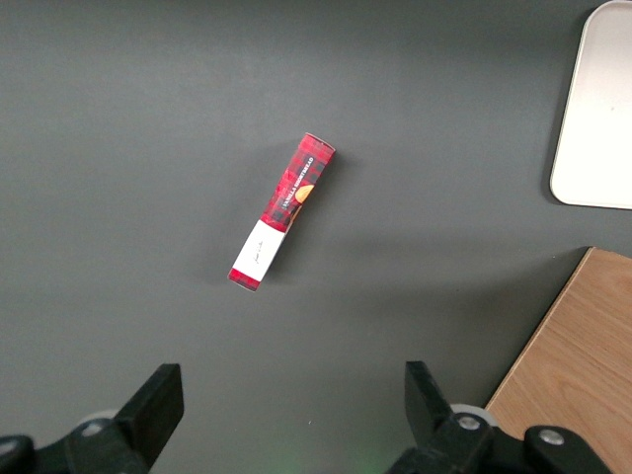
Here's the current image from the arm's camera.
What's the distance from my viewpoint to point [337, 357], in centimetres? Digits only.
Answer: 61.2
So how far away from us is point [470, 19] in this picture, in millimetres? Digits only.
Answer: 481
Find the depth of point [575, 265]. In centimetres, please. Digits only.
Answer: 56.8
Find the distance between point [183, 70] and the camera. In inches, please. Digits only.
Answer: 19.6
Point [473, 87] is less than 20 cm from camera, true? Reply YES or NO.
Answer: NO
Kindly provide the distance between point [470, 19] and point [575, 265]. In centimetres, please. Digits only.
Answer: 38.0
